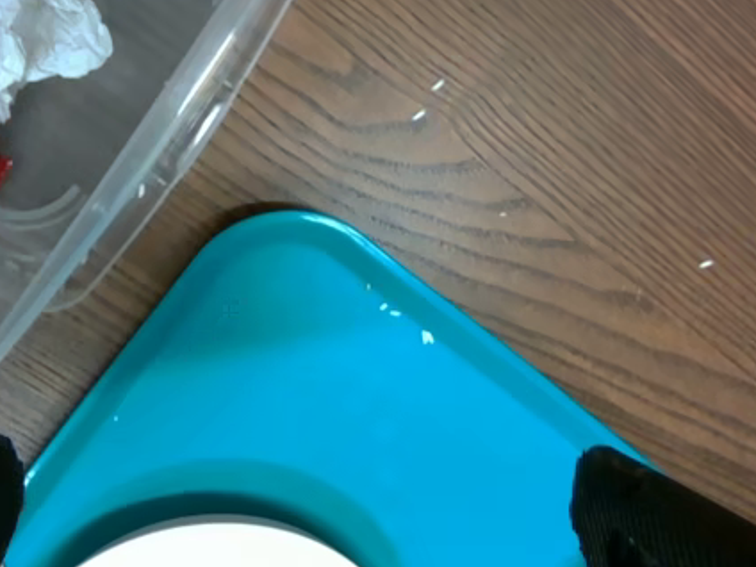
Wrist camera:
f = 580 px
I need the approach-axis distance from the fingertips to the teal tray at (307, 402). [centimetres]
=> 13.5
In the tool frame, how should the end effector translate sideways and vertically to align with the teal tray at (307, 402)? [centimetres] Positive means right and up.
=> (0.4, -9.8)
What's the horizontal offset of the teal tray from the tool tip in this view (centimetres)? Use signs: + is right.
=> 0.4
